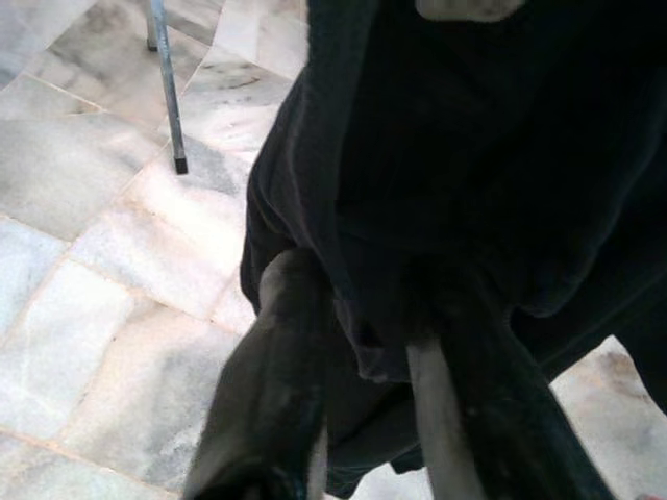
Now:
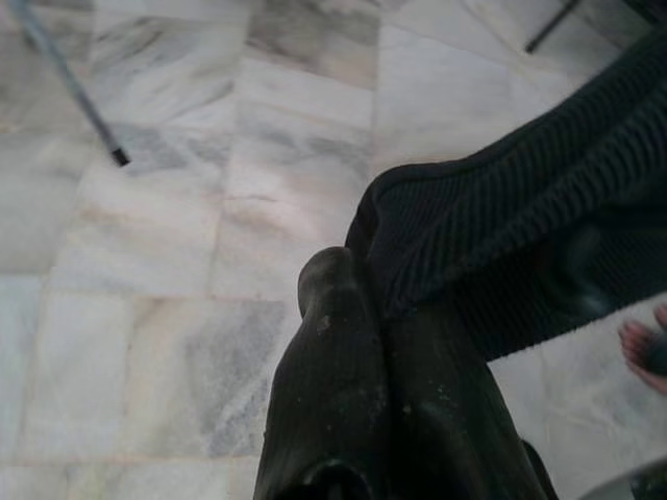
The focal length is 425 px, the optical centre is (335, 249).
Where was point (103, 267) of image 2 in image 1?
[123, 255]
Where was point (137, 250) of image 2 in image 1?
[160, 251]
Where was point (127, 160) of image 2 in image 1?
[186, 171]
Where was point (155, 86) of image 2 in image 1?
[236, 120]
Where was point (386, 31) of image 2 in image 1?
hidden
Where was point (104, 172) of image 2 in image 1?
[161, 173]
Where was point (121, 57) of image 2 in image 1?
[217, 87]
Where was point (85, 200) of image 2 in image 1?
[134, 191]
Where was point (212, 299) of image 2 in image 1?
[209, 322]
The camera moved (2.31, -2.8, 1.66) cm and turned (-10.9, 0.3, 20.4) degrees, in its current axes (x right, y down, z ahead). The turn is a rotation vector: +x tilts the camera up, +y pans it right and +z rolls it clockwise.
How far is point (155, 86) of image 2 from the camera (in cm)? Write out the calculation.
Match in image 1: (236, 120)
Lens distortion: small
Corrected for the turn = (236, 120) rotated by (10.9, -0.3, -20.4) degrees = (170, 75)
Shift in x = 170 - 155 = 15 px
Pixels from centre = 170 - 335 = -165 px
Depth = (focal length · move right - pixels from centre · move ahead) / shift = (425 · 2.31 - (-165) · 1.66) / 15 = (981.75 - (-273.9)) / 15 = 1255.65 / 15 = 83.7 cm
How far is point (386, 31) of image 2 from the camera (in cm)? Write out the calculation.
Match in image 1: hidden, so can't triangulate
Estimated depth ≈ 95.8 cm
